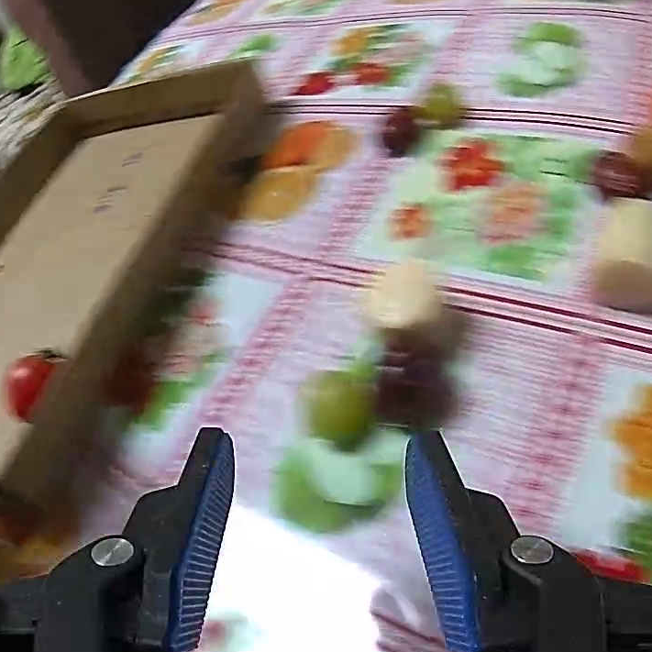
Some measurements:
Is the width of the green grape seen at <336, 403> small enough for fingers that open to 5 cm? (Y/N)
Y.
The green grape stays where it is. Does the tomato seen at <30, 373> need to be moved left or right to reach it?
Right.
